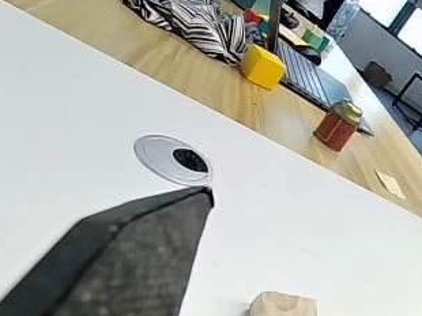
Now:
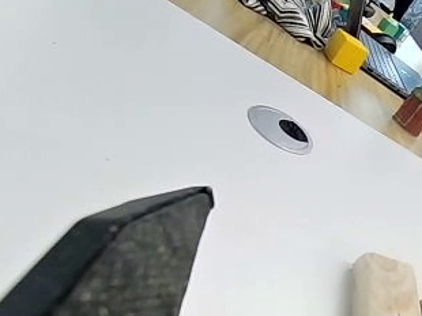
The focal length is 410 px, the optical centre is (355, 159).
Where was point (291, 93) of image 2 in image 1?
[192, 117]
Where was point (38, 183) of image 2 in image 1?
out of view
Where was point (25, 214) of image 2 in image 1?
out of view
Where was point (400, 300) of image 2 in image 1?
out of view
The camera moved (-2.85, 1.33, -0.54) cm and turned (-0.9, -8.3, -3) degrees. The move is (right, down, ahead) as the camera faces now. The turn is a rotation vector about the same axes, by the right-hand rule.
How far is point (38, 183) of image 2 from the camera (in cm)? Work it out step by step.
In image 1: out of view, so can't triangulate
Estimated depth ≈ 17.1 cm
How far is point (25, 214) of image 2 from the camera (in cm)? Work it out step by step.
In image 1: out of view, so can't triangulate
Estimated depth ≈ 15.7 cm
